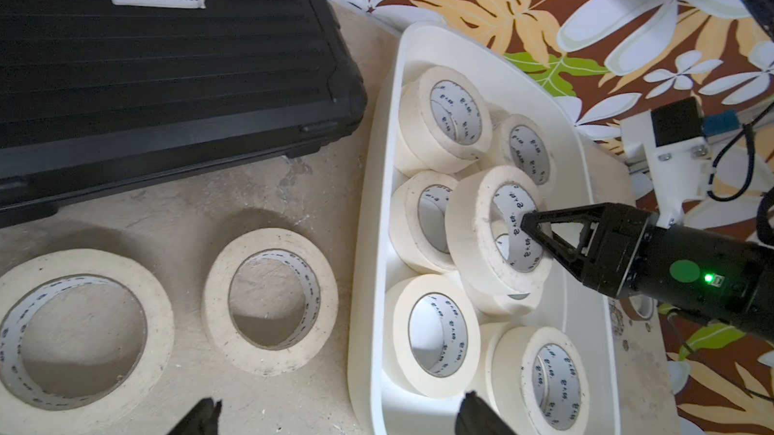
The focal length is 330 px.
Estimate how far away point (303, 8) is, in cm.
31.6
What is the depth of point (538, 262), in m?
0.312
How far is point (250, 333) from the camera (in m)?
0.297
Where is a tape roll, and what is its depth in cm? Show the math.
Location: (33, 414)
Edges: (35, 258), (92, 430)
Size in pixels = sqrt((92 - 35)**2 + (430 - 258)**2) = 181 px
Actual size ~ 11.1 cm
Depth = focal length * actual size / size in pixels = 330 * 11.1 / 181 = 20.2 cm
